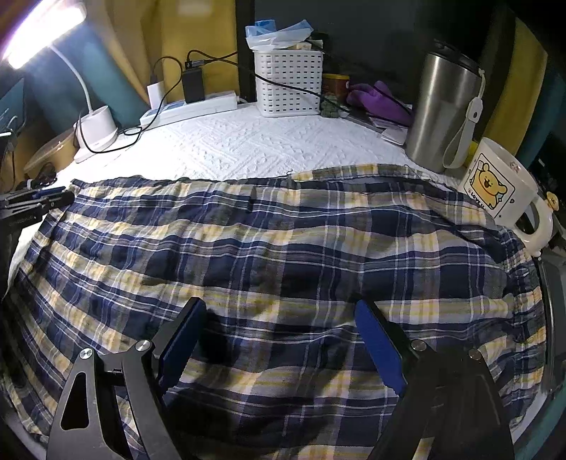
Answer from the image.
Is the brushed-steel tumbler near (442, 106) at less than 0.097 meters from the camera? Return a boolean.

false

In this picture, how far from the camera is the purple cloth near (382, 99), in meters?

0.263 meters

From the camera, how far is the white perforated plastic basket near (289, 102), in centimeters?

30.2 centimeters

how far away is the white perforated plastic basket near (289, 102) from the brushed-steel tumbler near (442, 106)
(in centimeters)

23.3 centimeters

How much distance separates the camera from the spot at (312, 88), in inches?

11.3 inches

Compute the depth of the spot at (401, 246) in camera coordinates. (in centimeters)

12.7 centimeters

